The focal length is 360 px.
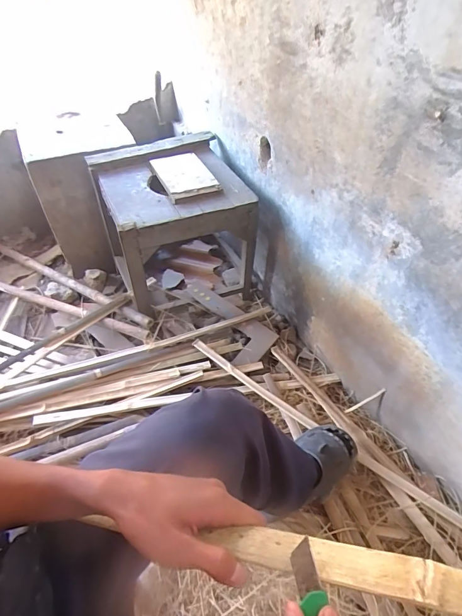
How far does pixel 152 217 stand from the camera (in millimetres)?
1004

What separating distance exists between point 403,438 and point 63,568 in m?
0.802

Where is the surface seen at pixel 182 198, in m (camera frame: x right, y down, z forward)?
(-0.142, -0.323, 1.055)

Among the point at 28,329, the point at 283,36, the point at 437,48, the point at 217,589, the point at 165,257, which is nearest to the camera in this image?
the point at 437,48

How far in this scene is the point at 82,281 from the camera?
140.3 centimetres

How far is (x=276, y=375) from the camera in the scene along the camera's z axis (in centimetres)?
108.1

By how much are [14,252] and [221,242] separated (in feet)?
2.845

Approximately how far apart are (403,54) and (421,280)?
39.3 centimetres

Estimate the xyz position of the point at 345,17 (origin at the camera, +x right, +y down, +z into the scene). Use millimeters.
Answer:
(214, -541, 666)

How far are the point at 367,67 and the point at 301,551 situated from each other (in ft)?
2.444

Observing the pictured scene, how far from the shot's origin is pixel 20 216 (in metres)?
1.617

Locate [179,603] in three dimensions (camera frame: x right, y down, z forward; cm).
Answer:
(-10.3, 58.3, 70.5)

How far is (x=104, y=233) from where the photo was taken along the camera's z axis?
4.384 feet

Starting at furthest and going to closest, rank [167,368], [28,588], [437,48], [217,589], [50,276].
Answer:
[50,276]
[167,368]
[217,589]
[437,48]
[28,588]

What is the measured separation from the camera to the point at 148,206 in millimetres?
1034

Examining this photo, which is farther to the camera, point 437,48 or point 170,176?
point 170,176

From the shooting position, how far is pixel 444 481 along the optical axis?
2.743 ft

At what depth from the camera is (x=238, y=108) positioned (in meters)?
1.072

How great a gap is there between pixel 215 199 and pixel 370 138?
488mm

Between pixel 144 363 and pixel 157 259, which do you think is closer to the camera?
pixel 144 363

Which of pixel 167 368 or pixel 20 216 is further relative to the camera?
pixel 20 216

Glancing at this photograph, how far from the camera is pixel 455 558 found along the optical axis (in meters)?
0.718

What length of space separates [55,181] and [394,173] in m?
1.054
